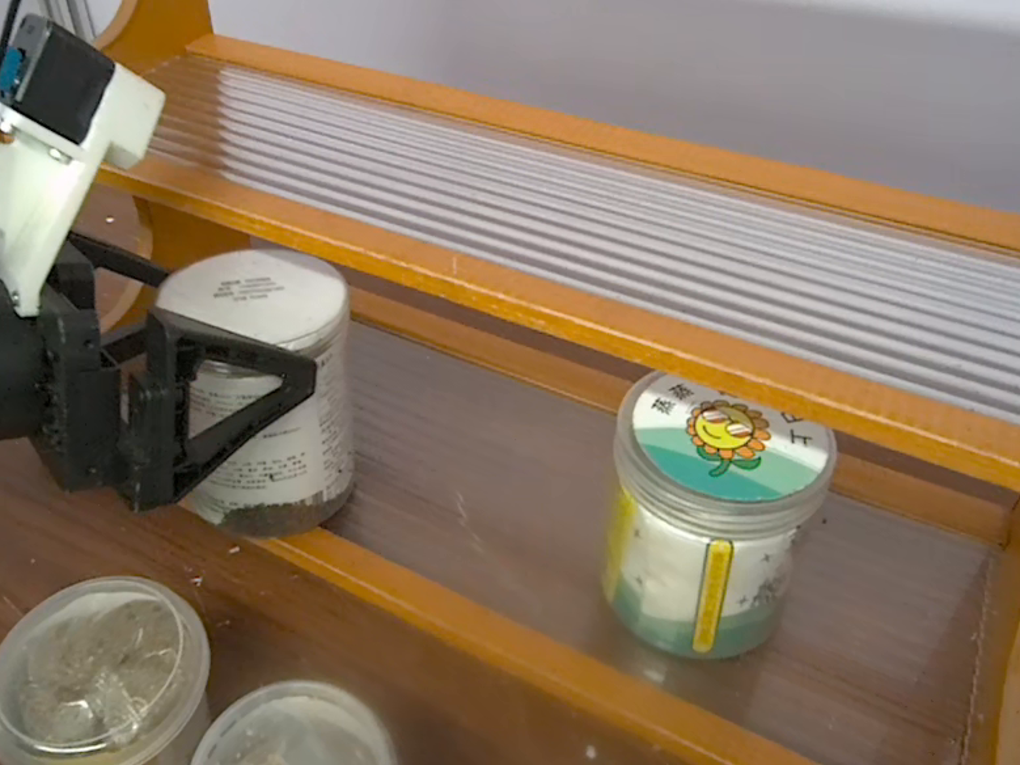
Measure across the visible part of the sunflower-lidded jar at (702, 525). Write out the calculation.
Actual span ≈ 7.1 cm
Endpoints: (614, 496), (793, 555)
Apparent span = √((793 - 614)² + (555 - 496)²) = 188 px
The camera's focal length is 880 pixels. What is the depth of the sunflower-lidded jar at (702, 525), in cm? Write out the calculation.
Depth = focal length × actual span / apparent span = 880 × 7.1 / 188 = 33.2 cm
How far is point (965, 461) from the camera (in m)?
0.269
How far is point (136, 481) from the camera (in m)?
0.327
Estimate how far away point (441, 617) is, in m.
0.405
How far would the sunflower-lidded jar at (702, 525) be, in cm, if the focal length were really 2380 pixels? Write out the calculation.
Depth = focal length × actual span / apparent span = 2380 × 7.1 / 188 = 89.9 cm
